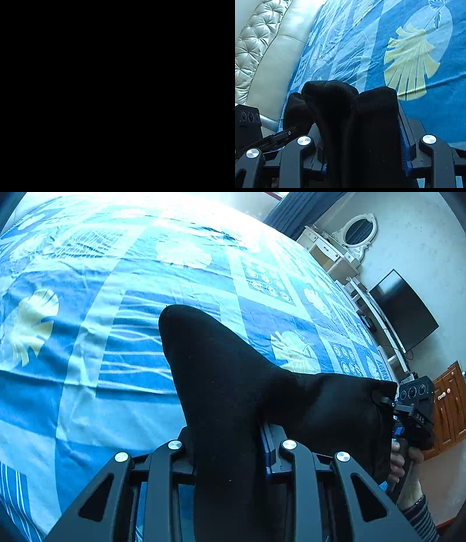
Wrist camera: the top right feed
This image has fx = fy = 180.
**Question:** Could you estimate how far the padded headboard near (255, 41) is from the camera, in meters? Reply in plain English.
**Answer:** The camera sees the padded headboard near (255, 41) at a depth of 1.166m.

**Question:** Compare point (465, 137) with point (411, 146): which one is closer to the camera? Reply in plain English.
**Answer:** From the camera's viewpoint, the closer of point (465, 137) and point (411, 146) is point (411, 146).

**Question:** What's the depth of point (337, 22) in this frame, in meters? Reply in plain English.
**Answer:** From the viewpoint of this photo, point (337, 22) is 0.681m away.

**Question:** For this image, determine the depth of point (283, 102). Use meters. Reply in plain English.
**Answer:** Looking through the camera, point (283, 102) is about 1.126m away.

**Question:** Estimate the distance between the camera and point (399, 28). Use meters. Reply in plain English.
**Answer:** The camera depth at point (399, 28) is 0.255m.

